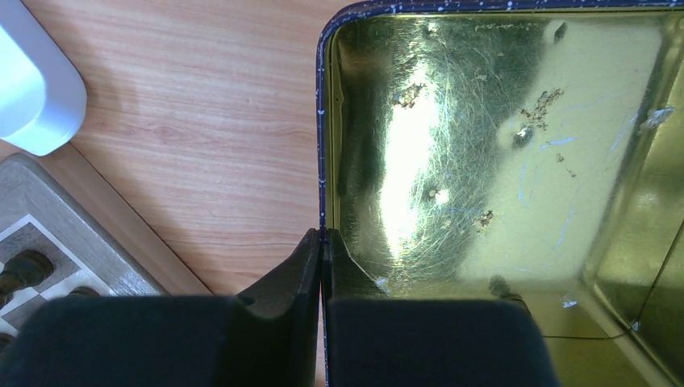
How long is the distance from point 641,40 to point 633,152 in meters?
0.05

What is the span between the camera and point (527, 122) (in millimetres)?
152

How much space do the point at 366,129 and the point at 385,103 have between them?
0.01 m

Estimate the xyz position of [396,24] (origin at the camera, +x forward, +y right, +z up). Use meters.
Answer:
(0.136, 0.023, 0.066)

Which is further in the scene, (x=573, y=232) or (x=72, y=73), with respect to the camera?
(x=573, y=232)

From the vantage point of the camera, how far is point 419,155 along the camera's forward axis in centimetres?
15.9

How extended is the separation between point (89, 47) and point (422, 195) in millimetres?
161

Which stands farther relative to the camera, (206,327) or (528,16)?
(528,16)

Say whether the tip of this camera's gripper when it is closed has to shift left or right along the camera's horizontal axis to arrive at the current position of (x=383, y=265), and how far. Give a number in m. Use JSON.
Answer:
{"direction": "right", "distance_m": 0.030}

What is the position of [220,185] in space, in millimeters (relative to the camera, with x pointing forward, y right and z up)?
(173, -59, 3)

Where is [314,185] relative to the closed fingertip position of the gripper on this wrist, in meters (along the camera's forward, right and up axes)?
(0.024, -0.006, 0.023)

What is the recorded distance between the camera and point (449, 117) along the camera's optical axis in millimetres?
152

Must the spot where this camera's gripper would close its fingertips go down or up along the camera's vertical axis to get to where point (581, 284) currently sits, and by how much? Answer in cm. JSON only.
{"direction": "down", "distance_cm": 3.1}

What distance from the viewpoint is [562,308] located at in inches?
7.51

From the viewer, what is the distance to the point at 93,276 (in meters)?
0.17

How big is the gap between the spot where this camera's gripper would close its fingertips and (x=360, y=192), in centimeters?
3.0

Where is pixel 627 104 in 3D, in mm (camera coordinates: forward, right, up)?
(149, 125, 38)

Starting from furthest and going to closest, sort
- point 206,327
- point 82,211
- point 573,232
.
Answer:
point 573,232, point 82,211, point 206,327

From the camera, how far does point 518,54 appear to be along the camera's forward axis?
0.14m

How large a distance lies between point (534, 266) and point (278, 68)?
0.535 ft

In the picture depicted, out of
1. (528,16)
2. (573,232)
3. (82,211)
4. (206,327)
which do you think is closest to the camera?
(206,327)

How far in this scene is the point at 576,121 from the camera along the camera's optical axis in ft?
0.50

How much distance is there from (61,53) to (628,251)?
280 mm

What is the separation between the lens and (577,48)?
5.47 inches

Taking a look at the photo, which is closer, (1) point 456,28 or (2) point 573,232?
(1) point 456,28

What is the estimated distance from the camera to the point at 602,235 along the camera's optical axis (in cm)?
17.5

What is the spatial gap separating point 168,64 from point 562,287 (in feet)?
0.75
